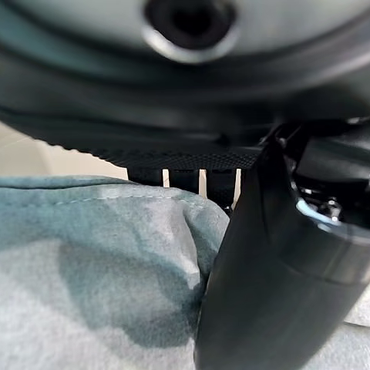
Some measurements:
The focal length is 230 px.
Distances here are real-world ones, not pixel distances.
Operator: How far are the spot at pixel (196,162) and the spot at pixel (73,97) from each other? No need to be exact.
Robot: Around 4cm.
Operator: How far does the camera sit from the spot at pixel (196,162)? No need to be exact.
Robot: Around 8cm.
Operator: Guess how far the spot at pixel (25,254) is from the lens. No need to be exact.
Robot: Around 9cm.
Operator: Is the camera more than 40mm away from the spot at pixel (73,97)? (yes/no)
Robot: Yes.
